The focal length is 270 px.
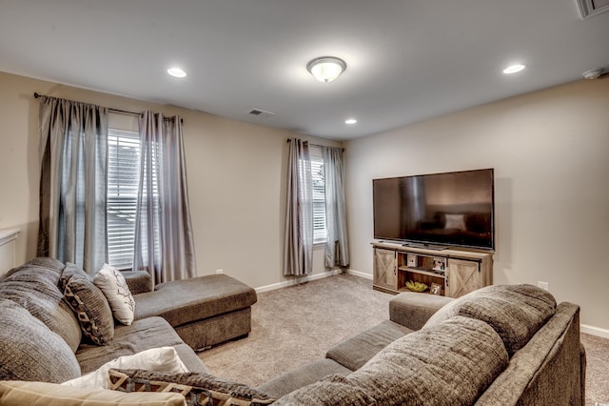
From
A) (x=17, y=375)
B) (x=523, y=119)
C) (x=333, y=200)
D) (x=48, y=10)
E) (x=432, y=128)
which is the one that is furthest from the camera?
(x=333, y=200)

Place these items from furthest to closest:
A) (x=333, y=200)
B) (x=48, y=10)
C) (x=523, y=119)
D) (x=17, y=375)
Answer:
(x=333, y=200) > (x=523, y=119) > (x=48, y=10) > (x=17, y=375)

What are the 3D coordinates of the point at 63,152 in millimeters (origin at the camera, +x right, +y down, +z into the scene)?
(-2377, -502, 2639)

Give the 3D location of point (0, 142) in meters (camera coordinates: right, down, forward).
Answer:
(-2.78, -0.55, 2.45)

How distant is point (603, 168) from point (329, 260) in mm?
3601

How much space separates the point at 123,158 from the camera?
3.03m

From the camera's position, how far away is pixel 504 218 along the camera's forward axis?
3.22 metres

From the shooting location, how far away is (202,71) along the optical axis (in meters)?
2.48

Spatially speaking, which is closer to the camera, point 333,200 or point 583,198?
point 583,198

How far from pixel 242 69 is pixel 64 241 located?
239cm

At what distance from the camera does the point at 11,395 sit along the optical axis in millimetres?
608

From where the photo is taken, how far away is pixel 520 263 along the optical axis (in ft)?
10.2

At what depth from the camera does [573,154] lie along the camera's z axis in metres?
2.77

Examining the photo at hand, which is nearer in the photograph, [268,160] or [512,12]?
[512,12]

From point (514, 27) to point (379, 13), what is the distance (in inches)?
39.4

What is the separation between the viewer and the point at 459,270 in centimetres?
326

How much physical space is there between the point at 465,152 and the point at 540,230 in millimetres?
1245

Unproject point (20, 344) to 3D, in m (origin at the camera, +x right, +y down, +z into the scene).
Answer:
(-0.99, 0.49, 0.94)

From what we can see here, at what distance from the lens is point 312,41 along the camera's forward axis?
2033 millimetres

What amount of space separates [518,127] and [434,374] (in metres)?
3.48

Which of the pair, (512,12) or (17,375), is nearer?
(17,375)

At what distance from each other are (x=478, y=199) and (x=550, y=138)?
3.05 ft

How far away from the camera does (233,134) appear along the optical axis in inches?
153
